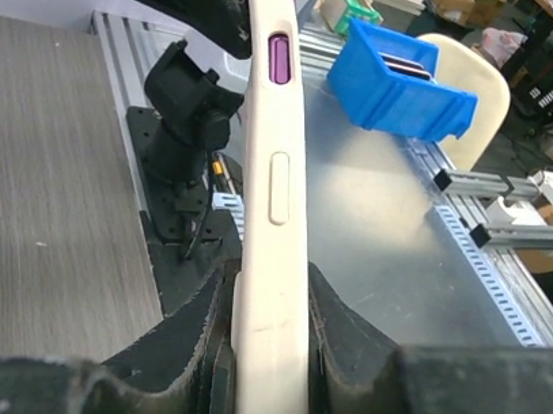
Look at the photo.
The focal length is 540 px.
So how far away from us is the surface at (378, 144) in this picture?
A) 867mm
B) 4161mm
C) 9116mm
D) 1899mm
A
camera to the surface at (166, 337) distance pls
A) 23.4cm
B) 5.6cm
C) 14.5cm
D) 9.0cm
D
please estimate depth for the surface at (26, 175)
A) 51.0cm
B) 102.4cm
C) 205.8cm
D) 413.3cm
A
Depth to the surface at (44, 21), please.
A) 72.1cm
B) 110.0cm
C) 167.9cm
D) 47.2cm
A
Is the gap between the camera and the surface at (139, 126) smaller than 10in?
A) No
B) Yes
A
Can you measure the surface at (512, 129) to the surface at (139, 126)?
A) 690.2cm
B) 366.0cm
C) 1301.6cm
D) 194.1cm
B
